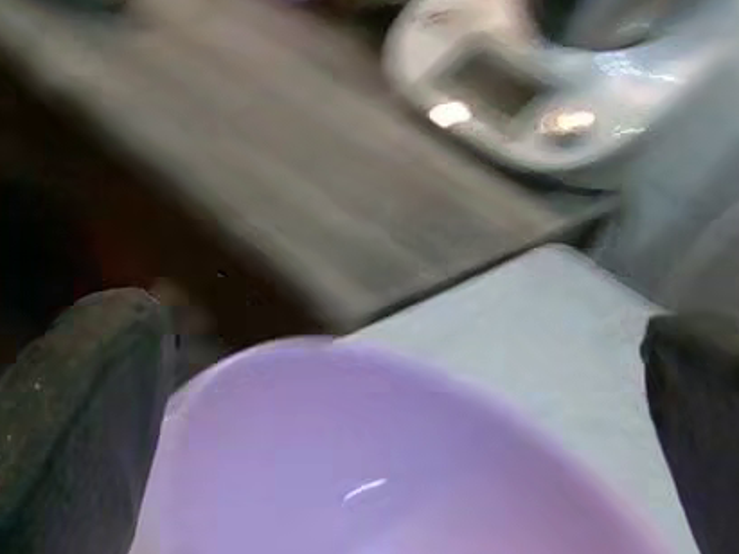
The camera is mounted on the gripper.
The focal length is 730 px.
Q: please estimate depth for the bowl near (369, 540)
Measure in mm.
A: 203mm
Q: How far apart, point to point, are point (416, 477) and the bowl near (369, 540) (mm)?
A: 22mm
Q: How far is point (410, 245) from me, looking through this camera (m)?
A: 0.466m
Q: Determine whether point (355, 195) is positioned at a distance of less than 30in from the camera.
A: Yes
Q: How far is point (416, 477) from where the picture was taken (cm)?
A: 20.7cm
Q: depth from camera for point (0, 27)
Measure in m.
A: 0.462m
